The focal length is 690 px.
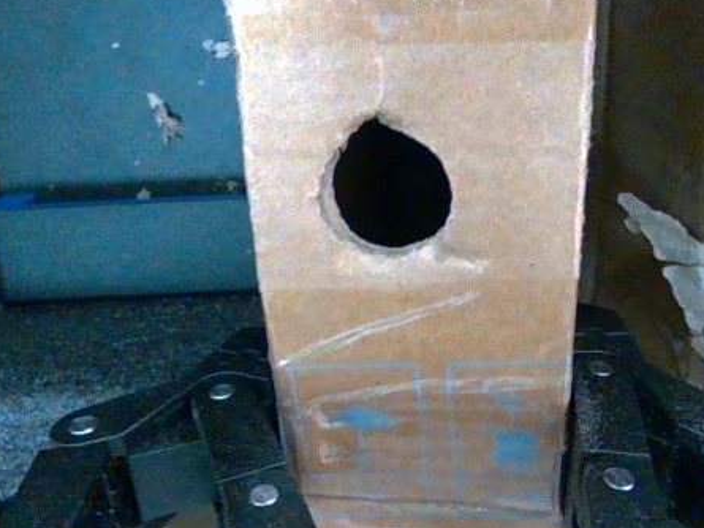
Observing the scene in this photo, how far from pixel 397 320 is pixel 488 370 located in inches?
0.64

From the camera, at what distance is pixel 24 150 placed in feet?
0.973

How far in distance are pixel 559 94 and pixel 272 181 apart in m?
0.041

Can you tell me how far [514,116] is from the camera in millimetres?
92

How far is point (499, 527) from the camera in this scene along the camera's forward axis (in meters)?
0.114

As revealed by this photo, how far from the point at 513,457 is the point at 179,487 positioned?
0.177 ft

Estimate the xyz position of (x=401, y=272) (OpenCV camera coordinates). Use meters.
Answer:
(0.007, 0.001, 0.102)

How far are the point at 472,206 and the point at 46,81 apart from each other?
24.6 centimetres

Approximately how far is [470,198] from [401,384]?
0.032 metres

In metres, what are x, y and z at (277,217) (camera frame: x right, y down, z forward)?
(-0.011, -0.007, 0.101)

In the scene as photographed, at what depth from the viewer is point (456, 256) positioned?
0.327 feet

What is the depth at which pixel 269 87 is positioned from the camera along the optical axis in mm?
95

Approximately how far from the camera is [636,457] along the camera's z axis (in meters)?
0.093

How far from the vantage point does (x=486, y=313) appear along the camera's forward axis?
10.2cm

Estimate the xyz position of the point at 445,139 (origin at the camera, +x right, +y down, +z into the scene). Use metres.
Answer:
(0.013, -0.017, 0.094)

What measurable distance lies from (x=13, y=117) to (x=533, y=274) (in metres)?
0.261

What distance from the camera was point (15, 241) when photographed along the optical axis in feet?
0.952

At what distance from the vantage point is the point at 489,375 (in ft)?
0.347
